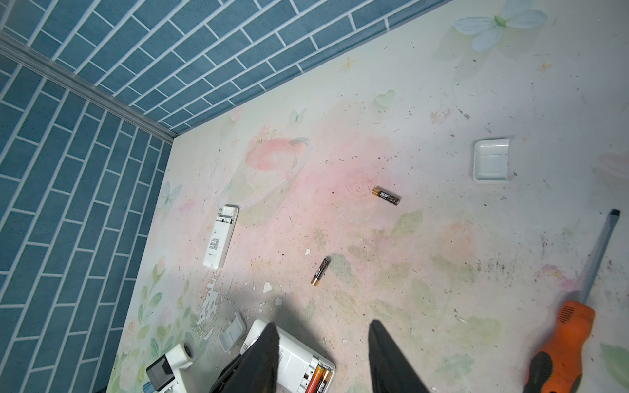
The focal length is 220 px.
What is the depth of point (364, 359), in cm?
29.4
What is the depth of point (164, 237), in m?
0.621
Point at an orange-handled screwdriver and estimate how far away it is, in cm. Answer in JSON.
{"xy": [555, 370], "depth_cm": 19.6}
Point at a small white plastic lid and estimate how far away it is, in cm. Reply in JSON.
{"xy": [490, 149], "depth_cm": 29.0}
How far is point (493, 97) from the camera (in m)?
0.315
